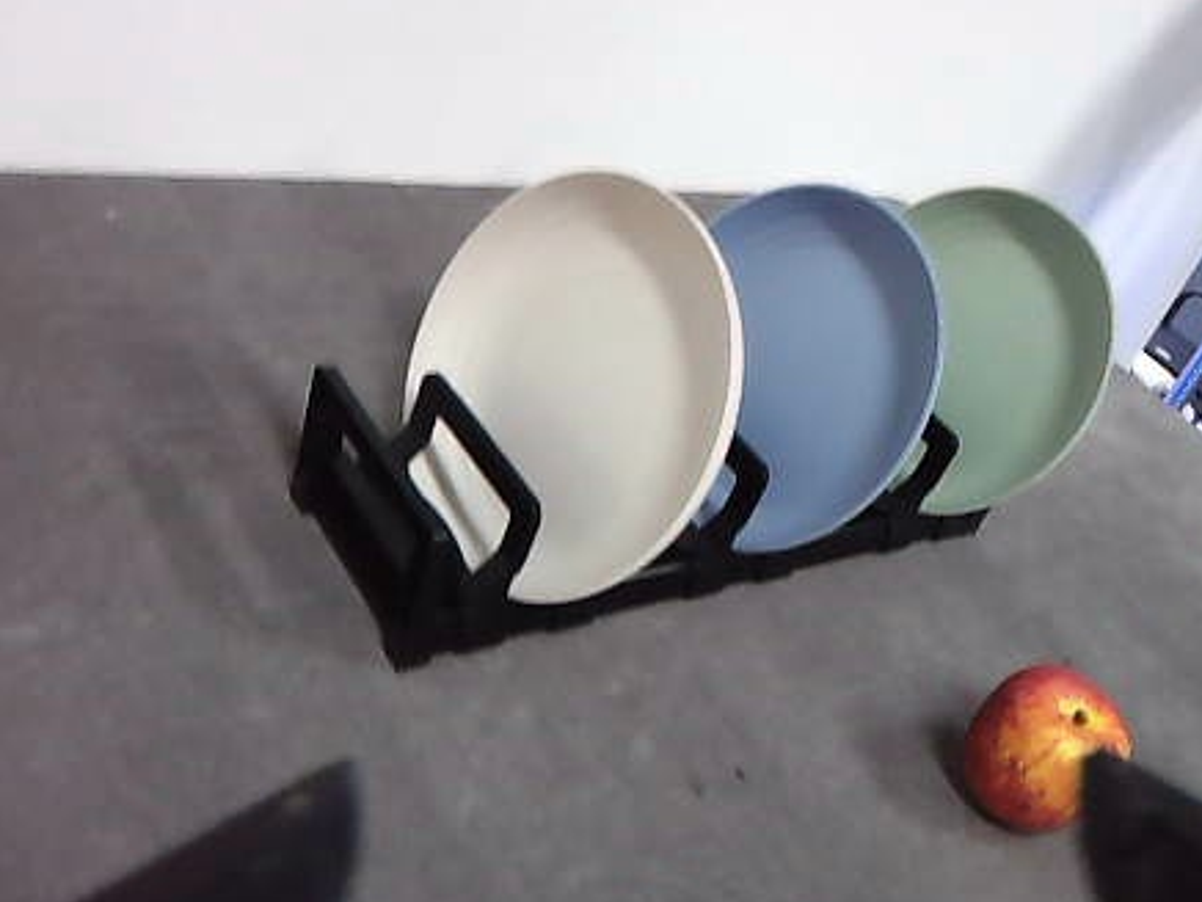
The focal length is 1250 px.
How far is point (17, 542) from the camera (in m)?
0.52
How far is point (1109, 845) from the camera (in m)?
0.12
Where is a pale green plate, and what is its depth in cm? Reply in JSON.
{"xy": [1021, 277], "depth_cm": 75.2}
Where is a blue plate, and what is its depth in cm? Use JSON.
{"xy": [844, 340], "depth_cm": 65.9}
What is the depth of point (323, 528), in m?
0.59
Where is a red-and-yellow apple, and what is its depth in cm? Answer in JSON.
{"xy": [1046, 718], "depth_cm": 57.6}
